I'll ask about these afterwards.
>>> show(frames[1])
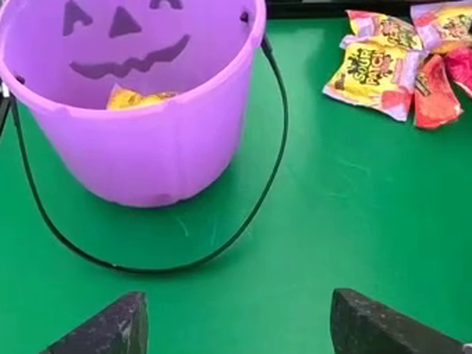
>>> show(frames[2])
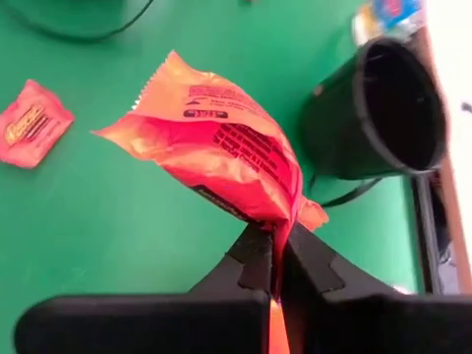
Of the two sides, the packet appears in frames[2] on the left.
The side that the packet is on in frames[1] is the right.
